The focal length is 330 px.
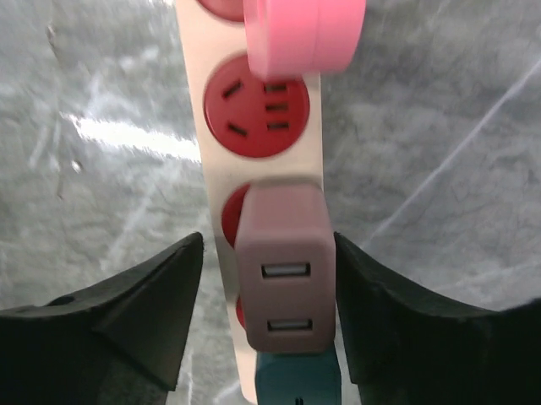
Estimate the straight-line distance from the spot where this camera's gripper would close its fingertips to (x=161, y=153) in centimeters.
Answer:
6.3

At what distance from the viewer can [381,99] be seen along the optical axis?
14.0cm

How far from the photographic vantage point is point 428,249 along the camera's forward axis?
168 mm

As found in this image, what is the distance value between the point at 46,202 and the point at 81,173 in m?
0.027

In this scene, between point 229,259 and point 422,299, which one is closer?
point 422,299

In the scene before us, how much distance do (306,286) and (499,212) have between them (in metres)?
0.119

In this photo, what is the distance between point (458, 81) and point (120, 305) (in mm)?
146

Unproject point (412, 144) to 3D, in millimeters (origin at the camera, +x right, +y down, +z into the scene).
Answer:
(60, -25, 147)

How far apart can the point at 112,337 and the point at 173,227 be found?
0.100m

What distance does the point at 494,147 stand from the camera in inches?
5.74

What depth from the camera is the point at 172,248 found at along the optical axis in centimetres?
12.5

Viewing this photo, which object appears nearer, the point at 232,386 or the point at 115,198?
the point at 115,198

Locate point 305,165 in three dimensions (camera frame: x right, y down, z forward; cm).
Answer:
(1.1, -1.3, 12.3)

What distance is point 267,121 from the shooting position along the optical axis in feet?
0.378

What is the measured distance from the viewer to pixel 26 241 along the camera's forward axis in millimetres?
177

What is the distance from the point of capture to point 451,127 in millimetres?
143

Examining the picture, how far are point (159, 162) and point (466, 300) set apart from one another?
17.6 centimetres

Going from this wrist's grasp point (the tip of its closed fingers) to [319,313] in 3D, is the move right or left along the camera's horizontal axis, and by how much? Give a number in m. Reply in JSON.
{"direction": "right", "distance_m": 0.018}

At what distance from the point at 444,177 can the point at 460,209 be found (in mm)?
20

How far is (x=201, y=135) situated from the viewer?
120 millimetres

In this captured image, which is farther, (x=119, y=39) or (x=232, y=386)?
(x=232, y=386)

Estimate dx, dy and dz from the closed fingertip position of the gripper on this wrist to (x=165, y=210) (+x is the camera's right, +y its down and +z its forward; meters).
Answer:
(-0.050, -0.014, 0.016)

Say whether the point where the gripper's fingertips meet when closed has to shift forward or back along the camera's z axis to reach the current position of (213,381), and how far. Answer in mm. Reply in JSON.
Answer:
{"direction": "forward", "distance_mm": 65}

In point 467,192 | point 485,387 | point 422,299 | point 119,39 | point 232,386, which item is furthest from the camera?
point 232,386

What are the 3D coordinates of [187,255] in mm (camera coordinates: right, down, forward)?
(-34, 21, 128)

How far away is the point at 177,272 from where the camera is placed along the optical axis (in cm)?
11.7

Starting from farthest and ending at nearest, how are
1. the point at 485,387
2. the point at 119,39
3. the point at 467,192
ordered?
the point at 467,192
the point at 119,39
the point at 485,387
